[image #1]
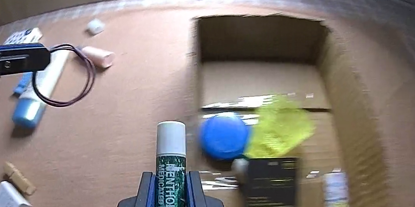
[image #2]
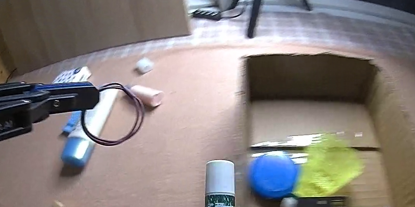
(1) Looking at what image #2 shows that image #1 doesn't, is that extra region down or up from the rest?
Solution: Up.
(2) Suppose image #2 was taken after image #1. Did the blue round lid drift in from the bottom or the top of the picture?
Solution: The top.
